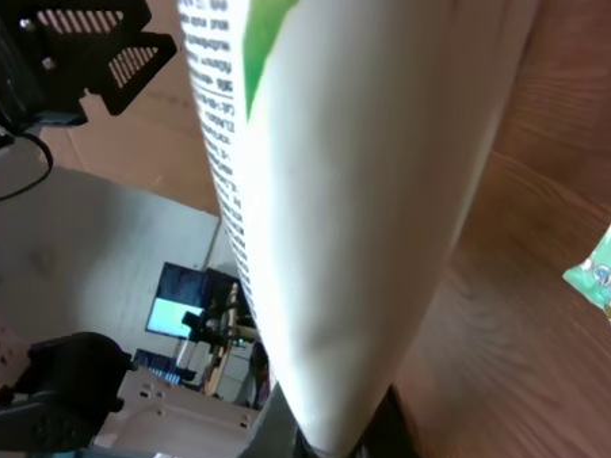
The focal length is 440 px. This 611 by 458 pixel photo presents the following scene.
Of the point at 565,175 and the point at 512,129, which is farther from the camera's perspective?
the point at 512,129

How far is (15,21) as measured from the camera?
0.249 metres

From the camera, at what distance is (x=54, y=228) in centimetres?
376.9

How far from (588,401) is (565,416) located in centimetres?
2.5

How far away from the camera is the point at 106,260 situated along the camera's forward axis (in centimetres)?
379.2

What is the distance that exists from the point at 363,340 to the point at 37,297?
444.4 centimetres

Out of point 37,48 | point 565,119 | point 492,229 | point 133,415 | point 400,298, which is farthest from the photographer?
point 492,229

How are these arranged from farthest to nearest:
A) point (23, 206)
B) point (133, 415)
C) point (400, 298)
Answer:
point (23, 206)
point (133, 415)
point (400, 298)

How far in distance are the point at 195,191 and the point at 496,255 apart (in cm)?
64.6

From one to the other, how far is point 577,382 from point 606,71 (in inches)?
12.01

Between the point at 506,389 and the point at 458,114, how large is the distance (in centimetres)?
44.0

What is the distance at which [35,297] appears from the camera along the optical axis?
3.830m

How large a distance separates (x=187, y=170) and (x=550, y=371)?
750 mm

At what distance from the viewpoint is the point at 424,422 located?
524 millimetres

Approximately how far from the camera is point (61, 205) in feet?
12.288

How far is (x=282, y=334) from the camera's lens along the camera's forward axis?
62 millimetres

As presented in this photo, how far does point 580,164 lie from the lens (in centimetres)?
41.7

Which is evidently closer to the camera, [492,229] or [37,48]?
[37,48]

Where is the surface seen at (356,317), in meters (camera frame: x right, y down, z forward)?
(0.007, 0.012, 0.059)

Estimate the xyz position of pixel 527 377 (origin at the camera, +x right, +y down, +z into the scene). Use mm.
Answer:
(208, 139, 397)

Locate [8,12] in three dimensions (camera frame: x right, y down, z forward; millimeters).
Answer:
(-161, -118, 246)

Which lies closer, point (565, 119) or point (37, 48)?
point (37, 48)

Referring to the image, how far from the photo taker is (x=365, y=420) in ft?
0.215
